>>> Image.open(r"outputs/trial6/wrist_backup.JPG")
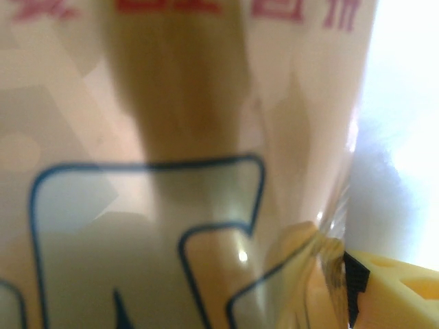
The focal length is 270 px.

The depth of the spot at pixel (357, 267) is 8.1 cm.
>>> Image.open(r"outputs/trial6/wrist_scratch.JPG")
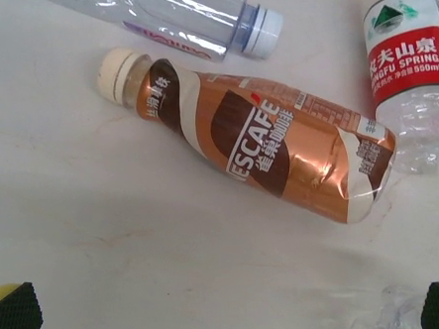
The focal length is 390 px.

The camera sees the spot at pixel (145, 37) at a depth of 26.8 cm.
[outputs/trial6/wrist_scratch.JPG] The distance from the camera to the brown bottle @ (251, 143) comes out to 19.3 cm.
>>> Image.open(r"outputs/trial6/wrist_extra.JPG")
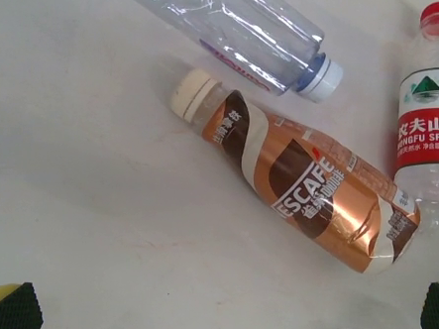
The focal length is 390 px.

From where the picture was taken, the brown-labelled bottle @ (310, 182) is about 21.8 cm away.
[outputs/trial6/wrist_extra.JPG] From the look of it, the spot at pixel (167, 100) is 25.6 cm from the camera.
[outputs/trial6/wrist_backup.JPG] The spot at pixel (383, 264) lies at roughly 7.8 cm from the camera.
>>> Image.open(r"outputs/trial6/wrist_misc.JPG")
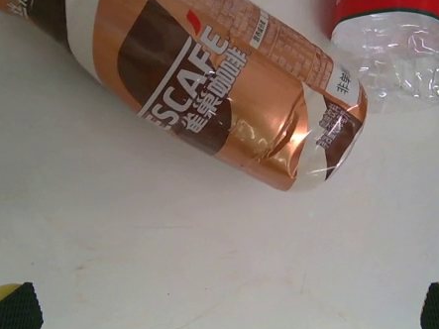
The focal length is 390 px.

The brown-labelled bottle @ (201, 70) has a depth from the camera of 12.5 cm.
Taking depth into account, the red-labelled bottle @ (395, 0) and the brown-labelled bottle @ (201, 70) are 12.1 cm apart.
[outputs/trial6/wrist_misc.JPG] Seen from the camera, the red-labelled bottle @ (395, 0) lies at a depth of 18.7 cm.
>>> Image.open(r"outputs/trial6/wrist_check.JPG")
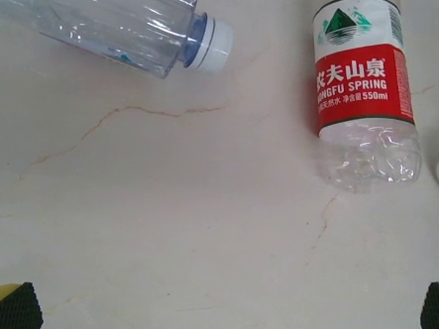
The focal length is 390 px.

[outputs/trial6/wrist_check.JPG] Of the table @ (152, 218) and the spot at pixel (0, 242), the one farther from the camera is the table @ (152, 218).
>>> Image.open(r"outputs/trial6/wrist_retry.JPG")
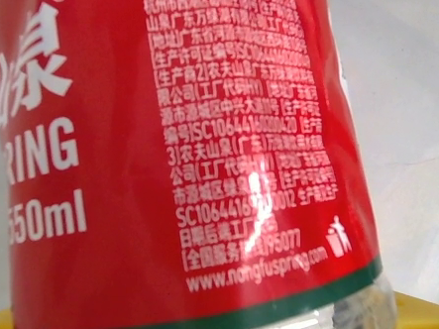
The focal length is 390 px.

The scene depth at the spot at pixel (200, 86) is 5.4 cm.
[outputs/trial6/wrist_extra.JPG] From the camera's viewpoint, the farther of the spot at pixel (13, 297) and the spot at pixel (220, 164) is the spot at pixel (220, 164).
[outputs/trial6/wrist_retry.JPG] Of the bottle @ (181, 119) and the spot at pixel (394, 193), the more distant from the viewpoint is the spot at pixel (394, 193).
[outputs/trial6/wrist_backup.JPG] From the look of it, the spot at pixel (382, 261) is 7.9 cm from the camera.
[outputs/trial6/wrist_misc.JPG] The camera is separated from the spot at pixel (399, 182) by 25.5 cm.
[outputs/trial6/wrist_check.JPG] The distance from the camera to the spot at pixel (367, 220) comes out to 28.5 cm.
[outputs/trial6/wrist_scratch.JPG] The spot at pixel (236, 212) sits 22.4 cm from the camera.
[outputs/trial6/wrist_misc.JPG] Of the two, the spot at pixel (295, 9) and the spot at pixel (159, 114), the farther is the spot at pixel (295, 9).
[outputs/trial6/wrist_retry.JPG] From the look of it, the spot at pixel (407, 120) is 26.5 cm from the camera.
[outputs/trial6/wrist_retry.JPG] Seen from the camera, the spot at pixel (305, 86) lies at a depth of 6.2 cm.
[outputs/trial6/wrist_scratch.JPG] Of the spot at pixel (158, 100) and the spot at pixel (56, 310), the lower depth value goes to the spot at pixel (56, 310).
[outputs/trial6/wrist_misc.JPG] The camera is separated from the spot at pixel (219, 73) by 12.7 cm.
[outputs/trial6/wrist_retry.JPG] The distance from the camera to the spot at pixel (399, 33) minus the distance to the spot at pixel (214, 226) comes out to 25.8 cm.
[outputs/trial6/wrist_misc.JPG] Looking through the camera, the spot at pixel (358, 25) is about 19.6 cm away.
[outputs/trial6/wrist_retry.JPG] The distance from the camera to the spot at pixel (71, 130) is 5.5 cm.
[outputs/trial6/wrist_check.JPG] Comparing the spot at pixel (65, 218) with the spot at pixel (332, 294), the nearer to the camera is the spot at pixel (65, 218).
